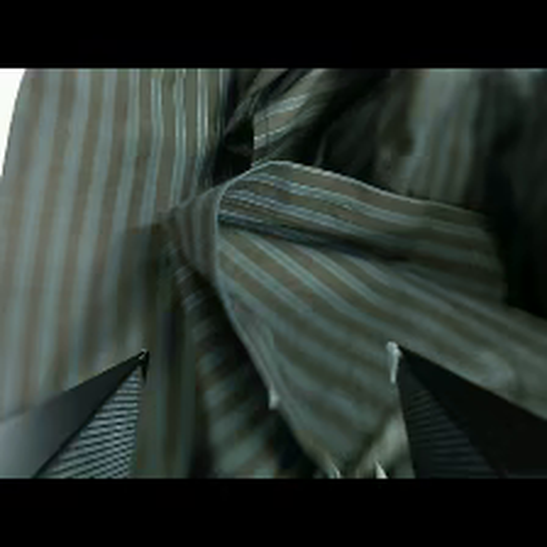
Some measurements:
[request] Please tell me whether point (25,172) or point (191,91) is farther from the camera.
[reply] point (191,91)
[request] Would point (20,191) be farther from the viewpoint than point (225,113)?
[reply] no
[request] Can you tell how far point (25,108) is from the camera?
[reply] 0.208m
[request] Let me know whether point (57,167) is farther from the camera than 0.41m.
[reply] no
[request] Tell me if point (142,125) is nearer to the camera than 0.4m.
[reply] yes
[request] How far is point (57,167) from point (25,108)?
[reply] 0.023m
